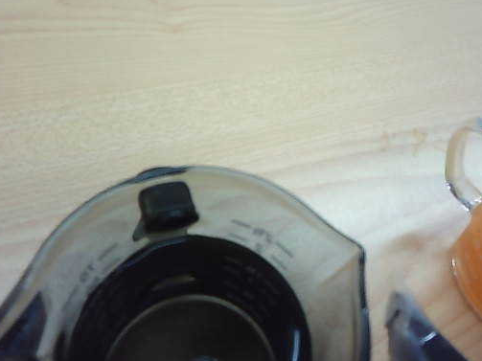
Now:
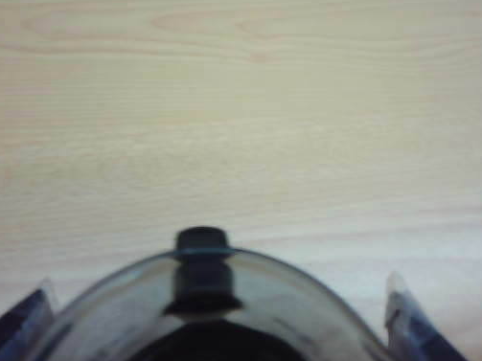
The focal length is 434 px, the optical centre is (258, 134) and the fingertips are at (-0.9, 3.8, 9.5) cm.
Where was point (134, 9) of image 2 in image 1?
out of view
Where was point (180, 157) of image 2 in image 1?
[108, 124]
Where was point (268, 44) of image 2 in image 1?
[181, 15]
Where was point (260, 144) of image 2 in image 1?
[183, 105]
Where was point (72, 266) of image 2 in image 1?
[15, 231]
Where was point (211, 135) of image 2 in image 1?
[135, 102]
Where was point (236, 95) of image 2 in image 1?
[155, 64]
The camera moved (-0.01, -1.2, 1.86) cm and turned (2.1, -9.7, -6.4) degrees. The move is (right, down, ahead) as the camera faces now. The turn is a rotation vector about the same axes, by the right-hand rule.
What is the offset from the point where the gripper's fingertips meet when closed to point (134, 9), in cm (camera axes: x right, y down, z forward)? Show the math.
Same point in image 1: out of view, so can't triangulate
Depth ≈ 25.9 cm
Right of the camera = (x - centre x) * depth / focal length = (134 - 258) * 25.9 / 434 = -7.4 cm
Down from the camera = (y - centre y) * depth / focal length = (9 - 134) * 25.9 / 434 = -7.5 cm
From the fingertips = (right, down, depth) - fingertips = (-7.4, -7.5, 25.9) - (-0.9, 3.8, 9.5) = (-6.5, -11.3, 16.4) cm
If I closed now, would that point be between the fingertips? no
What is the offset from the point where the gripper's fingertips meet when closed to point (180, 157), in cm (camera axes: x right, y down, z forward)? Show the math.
Same point in image 1: (108, 124)
Lens distortion: small
Without the rotation = (108, 124) rotated by (-2.1, 9.7, 6.4) degrees = (187, 128)
Shift in y = 128 - 157 = -29 px
Pixels from centre = 128 - 134 = -6 px
Depth = (focal length * move down - pixels from centre * move ahead) / shift = (434 * (-1.2) - (-6) * 1.86) / (-29) = (-520.8 - (-11.16)) / (-29) = -509.64 / (-29) = 17.6 cm
Right of the camera = (x - centre x) * depth / focal length = (180 - 258) * 17.6 / 434 = -3.2 cm
Down from the camera = (y - centre y) * depth / focal length = (157 - 134) * 17.6 / 434 = 0.9 cm
From the fingertips = (right, down, depth) - fingertips = (-3.2, 0.9, 17.6) - (-0.9, 3.8, 9.5) = (-2.3, -2.9, 8.1) cm
If I closed now, would that point be between the fingertips? no
